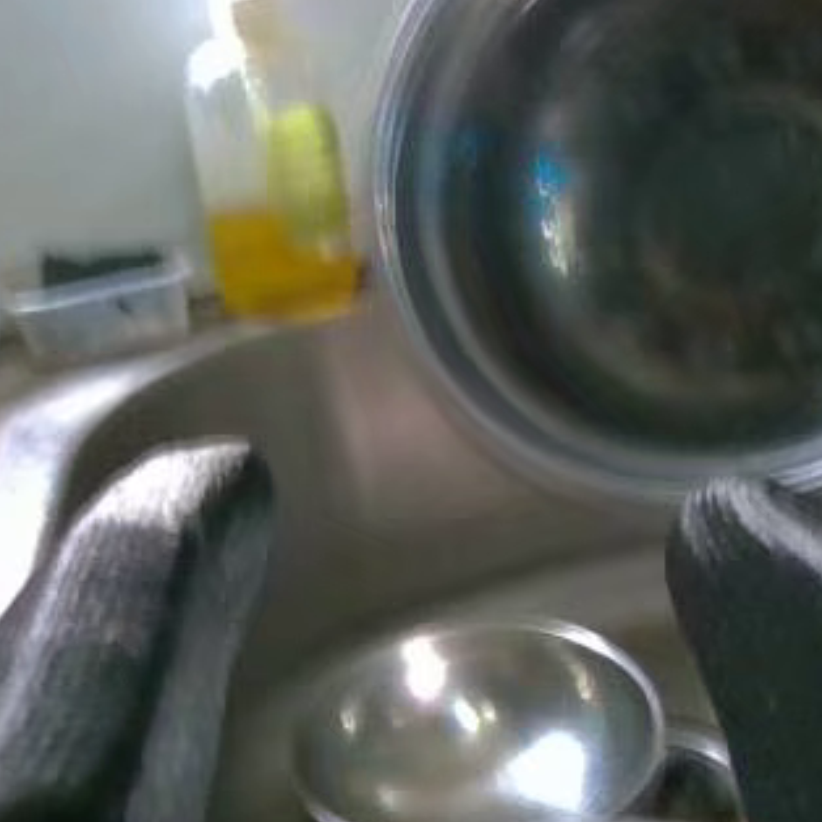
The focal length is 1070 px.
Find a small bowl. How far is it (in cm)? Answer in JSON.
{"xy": [459, 734], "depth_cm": 46.3}
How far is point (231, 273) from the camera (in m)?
0.52
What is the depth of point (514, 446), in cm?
24.2
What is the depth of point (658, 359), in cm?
26.5
